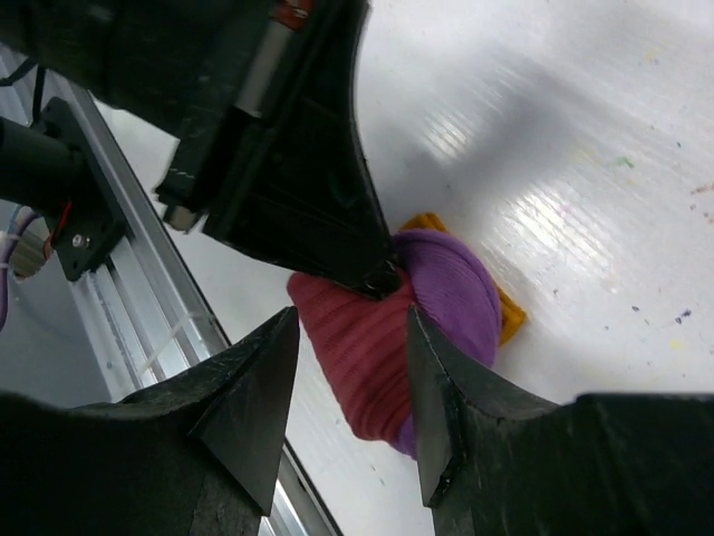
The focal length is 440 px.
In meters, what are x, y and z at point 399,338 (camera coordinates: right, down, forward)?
(0.014, 0.030, 0.180)

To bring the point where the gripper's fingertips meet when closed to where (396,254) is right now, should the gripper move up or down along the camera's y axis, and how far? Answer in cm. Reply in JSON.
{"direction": "up", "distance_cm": 2.4}

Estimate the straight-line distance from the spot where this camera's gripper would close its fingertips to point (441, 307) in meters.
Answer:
0.05

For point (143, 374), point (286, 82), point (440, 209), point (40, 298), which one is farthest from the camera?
point (40, 298)

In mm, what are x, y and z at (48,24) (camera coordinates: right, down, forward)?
(-97, -74, 133)

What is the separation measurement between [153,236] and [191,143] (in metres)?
0.21

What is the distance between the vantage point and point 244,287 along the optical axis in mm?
275

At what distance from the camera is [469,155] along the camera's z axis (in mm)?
222

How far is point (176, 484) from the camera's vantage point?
60 millimetres

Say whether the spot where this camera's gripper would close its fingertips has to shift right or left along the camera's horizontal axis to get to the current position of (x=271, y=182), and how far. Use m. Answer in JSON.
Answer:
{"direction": "left", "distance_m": 0.030}

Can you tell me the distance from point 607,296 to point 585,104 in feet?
0.29

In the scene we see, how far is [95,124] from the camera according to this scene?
15.44 inches

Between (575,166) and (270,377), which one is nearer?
(270,377)

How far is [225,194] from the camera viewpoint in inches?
6.08

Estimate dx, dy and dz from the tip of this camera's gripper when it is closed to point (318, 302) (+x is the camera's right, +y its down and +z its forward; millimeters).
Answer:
(-16, -2, 48)

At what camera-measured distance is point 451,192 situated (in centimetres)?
22.3

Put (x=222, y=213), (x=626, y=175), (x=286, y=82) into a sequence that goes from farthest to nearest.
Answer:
1. (x=626, y=175)
2. (x=222, y=213)
3. (x=286, y=82)

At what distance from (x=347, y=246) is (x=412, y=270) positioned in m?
0.03

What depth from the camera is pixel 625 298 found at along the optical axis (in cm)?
17.8

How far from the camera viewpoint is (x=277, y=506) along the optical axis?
229 mm

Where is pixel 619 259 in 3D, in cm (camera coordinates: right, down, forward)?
(10.6, -0.3, 18.2)

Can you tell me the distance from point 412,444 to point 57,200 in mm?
356

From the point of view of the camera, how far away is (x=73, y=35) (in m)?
0.13

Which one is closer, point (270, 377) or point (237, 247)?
point (270, 377)

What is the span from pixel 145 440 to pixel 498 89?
0.736 feet

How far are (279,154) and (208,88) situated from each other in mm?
32

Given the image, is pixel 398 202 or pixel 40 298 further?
pixel 40 298
